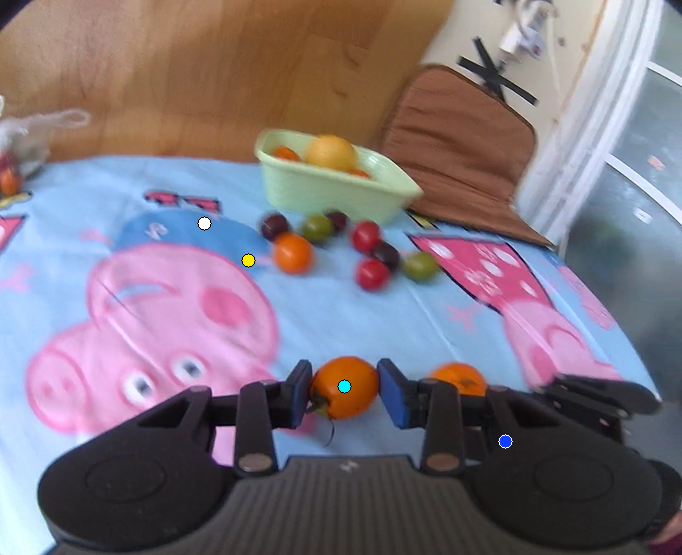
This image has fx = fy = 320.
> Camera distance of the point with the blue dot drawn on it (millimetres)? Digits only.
60
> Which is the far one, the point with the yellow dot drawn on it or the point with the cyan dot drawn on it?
point with the yellow dot drawn on it
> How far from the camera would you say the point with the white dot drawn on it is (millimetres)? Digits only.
241
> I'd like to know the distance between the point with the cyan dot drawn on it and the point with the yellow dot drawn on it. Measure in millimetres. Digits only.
130
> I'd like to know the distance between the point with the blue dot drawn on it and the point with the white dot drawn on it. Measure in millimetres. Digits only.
256
